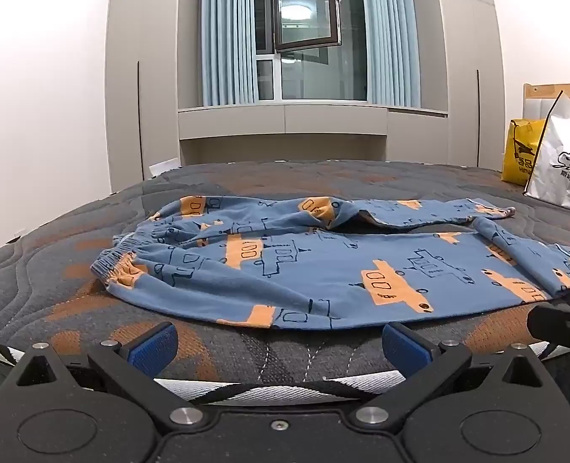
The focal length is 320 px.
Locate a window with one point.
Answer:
[310, 12]

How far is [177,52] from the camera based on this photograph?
1.73 m

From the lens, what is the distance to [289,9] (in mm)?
2220

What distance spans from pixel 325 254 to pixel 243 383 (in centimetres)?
16.8

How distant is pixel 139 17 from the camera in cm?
160.0

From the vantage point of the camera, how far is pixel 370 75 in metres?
2.17

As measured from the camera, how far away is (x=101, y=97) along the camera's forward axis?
1.72 metres

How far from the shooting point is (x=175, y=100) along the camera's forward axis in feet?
5.89

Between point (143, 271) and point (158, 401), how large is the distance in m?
0.21

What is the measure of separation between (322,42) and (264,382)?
2408 millimetres

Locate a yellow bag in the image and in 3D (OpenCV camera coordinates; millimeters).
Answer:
[520,151], at (809, -286, 842)

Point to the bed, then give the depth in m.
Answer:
[23, 261], 0.315 m

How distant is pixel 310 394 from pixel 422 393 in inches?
3.61

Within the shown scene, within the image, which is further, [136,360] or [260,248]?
[260,248]

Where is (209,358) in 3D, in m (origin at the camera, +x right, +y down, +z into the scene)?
(-0.043, 0.072, 0.167)

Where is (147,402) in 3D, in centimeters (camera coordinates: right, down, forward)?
(-3.2, 3.9, 6.0)

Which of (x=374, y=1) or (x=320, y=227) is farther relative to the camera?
(x=374, y=1)

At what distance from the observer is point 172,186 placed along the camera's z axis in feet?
2.71

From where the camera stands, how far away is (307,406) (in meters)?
0.14

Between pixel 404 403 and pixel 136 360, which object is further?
pixel 136 360
